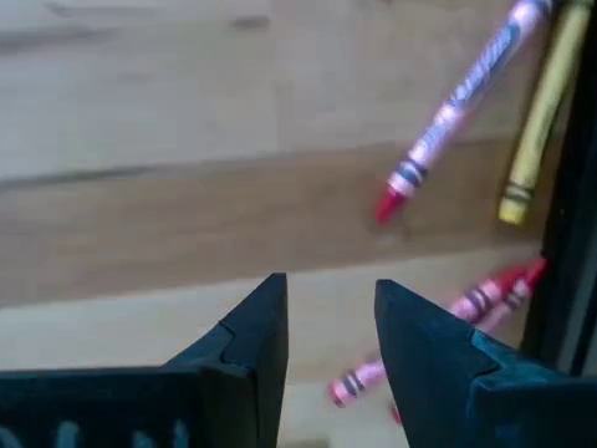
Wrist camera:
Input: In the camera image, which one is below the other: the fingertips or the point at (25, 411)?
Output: In the camera image, the point at (25, 411) is below the fingertips.
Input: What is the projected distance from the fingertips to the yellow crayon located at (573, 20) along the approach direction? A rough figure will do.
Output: 4 centimeters ahead.
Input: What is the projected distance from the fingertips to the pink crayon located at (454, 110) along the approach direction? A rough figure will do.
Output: 4 centimeters ahead.
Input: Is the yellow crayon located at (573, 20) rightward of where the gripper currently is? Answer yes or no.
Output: yes
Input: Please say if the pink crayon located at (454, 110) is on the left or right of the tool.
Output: Pretty sure it's right.
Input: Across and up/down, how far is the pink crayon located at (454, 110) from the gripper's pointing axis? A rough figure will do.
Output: Move 4 centimeters to the right and 4 centimeters up.
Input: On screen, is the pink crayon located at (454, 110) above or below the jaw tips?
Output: The pink crayon located at (454, 110) appears above the jaw tips in the photo.
